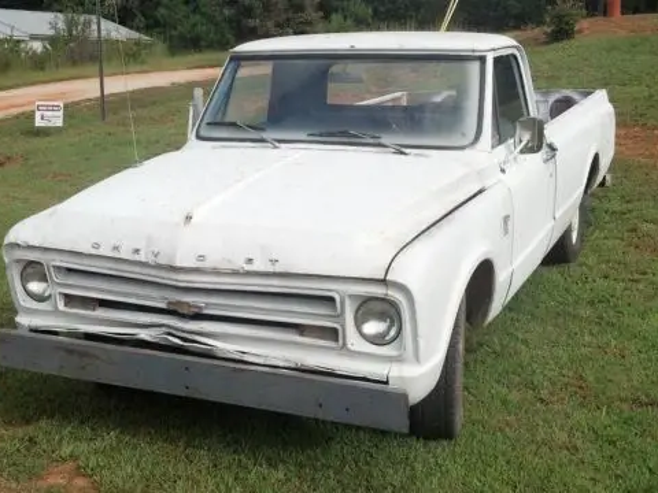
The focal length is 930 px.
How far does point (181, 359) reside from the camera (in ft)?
11.2

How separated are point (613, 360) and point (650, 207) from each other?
353 centimetres

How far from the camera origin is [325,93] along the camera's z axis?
4781 mm

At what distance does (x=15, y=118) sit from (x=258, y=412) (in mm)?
16838

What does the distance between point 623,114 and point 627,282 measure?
23.9 feet

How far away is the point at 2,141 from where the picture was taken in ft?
52.4

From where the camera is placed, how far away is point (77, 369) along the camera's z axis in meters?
3.61

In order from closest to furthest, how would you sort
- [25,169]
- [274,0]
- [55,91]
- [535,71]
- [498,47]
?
[498,47] → [25,169] → [535,71] → [55,91] → [274,0]

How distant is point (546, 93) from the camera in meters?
7.47

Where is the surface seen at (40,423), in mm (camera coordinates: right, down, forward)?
(-1228, 756, 3962)

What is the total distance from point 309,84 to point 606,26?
21.6 m

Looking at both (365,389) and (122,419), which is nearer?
(365,389)

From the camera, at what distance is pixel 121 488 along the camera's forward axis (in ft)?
11.3

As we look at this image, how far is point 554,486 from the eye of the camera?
3409mm

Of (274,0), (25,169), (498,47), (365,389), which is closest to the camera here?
(365,389)

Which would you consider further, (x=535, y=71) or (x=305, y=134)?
(x=535, y=71)

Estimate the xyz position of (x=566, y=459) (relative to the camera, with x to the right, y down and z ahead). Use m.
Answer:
(0.92, 0.83, 3.60)

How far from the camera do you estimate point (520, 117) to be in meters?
5.03

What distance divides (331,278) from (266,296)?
0.28 metres

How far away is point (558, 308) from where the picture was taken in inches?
212

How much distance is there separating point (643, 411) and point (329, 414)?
157 centimetres

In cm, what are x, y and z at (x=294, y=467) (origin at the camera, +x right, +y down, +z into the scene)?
(-14, 86, 359)

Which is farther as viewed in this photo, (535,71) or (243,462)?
(535,71)
